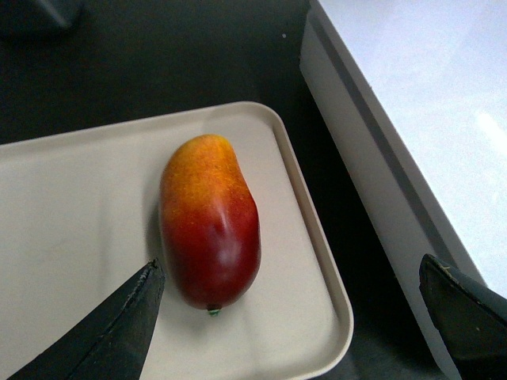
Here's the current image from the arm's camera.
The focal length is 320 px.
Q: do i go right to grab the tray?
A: Nope
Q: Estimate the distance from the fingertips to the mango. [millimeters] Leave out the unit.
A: 87
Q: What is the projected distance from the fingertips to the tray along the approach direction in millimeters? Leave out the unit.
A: 127
